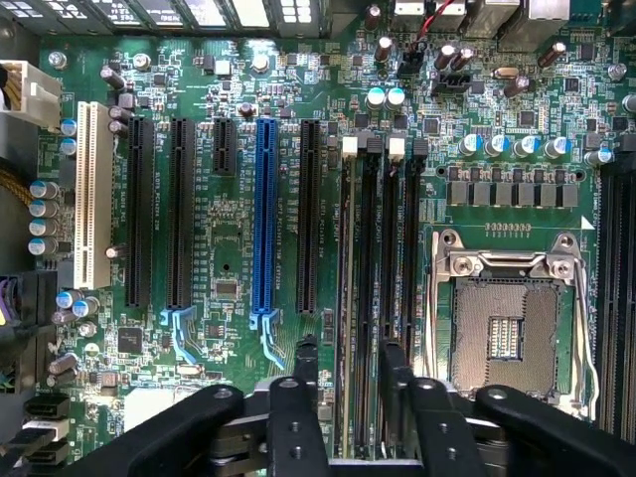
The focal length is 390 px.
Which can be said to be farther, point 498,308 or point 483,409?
point 498,308

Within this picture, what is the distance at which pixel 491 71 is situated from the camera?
18.8 centimetres

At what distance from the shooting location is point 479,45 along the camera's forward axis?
0.617 feet

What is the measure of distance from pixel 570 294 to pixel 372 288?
0.317ft

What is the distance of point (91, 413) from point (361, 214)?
16.7 centimetres

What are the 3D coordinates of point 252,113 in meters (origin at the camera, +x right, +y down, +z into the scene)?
(-0.032, -0.063, 0.191)

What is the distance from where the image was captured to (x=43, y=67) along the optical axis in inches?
7.59

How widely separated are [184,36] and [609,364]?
10.29 inches

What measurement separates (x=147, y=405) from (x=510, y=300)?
181mm

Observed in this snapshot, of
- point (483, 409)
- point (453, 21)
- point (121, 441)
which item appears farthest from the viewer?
point (453, 21)

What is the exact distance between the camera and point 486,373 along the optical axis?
0.614 ft

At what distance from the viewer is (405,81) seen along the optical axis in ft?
0.62

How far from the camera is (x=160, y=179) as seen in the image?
0.630 ft

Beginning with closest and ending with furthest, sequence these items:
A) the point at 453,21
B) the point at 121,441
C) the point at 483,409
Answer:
the point at 121,441
the point at 483,409
the point at 453,21

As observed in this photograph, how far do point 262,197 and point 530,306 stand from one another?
13.8 centimetres

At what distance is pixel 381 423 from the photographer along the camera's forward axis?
0.19 m

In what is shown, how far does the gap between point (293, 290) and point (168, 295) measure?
0.06 m

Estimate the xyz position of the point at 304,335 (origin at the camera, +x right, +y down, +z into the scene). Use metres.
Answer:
(-0.006, 0.045, 0.190)

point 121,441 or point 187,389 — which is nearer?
point 121,441

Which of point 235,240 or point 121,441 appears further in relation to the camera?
point 235,240

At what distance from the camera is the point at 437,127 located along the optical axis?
0.19 m

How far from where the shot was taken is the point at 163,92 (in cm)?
19.2

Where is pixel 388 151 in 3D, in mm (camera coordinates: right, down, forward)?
(34, -43, 185)
